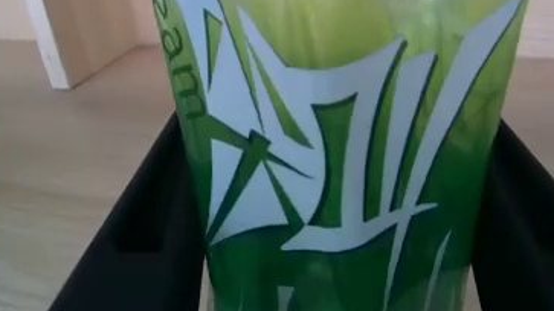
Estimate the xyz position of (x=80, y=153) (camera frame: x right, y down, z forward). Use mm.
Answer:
(-127, -2, 326)

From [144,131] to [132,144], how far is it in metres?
0.016

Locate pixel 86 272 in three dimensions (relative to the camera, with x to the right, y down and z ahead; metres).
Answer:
(-0.030, 0.018, 0.081)

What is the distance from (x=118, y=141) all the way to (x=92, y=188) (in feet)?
0.169

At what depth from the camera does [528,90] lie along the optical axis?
1.086 ft

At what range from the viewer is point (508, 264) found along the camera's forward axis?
8.6 centimetres

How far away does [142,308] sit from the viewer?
0.075 meters

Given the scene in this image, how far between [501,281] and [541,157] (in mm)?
212

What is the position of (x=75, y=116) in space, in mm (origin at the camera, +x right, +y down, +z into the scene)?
(-149, -29, 373)

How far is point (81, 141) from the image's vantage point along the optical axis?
13.39 inches

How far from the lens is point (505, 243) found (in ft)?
0.285

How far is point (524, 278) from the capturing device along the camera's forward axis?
0.080 metres

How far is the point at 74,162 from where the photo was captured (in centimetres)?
31.8

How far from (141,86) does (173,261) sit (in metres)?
0.347

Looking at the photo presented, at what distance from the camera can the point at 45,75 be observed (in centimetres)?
45.1

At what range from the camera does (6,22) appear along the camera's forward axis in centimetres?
54.0
